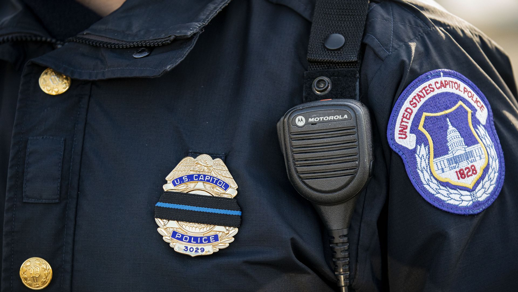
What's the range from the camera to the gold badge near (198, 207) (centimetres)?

47.8 centimetres.

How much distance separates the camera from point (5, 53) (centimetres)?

53.6 centimetres.

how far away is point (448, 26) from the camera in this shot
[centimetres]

51.0 centimetres.

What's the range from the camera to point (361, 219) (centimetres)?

48.4 centimetres.

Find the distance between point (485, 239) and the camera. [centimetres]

46.8 centimetres.

